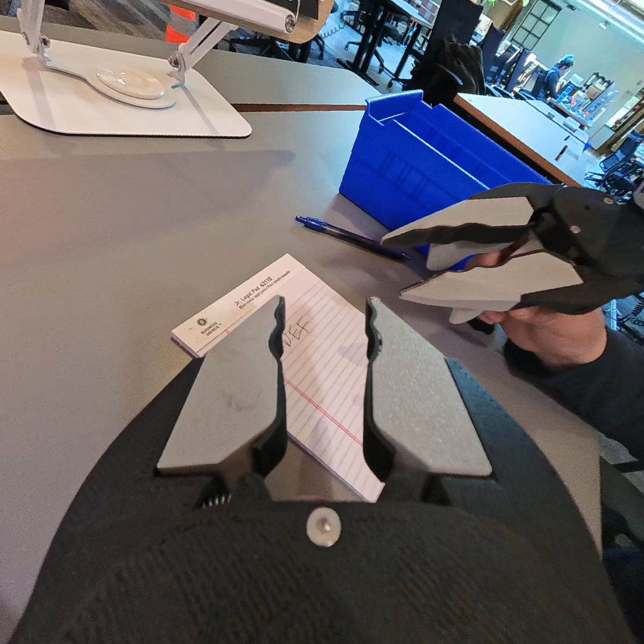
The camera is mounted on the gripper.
Determine the distance from the point at (569, 241) to the point at (97, 520). Give it in metres. Answer: 0.25 m.
How much extra depth does the point at (561, 158) have over the point at (569, 241)? Give it in metres. Answer: 1.41 m.
Please report the distance between the lens and the point at (49, 335). Give it in metres. Answer: 0.16 m.
Distance from camera to the point at (288, 285) minus distance to the point at (97, 520): what is it? Give it in metres. Answer: 0.20 m.
How far off is the point at (467, 218) from whoever took this picture? Give it in metres. Answer: 0.18 m.
Camera distance of the point at (108, 184)? Give it in metres. Answer: 0.24 m.
